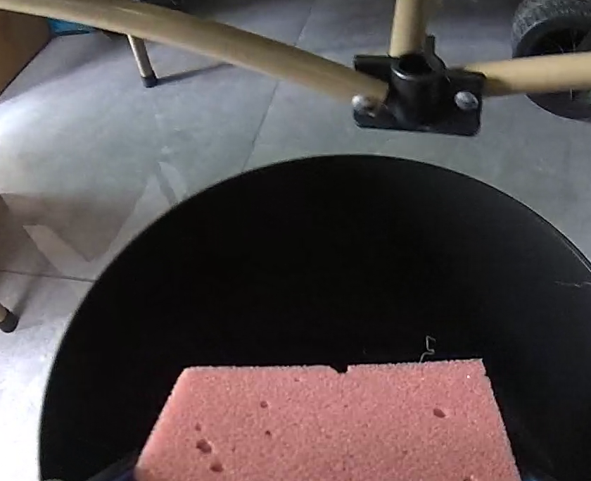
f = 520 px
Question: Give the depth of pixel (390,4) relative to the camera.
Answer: 0.858 metres

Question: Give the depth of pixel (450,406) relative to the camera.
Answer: 0.124 metres

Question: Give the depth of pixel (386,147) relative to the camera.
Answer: 0.626 metres

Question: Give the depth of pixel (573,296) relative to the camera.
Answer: 0.188 metres

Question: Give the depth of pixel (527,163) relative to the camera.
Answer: 0.593 metres

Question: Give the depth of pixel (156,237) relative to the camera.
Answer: 0.211 metres

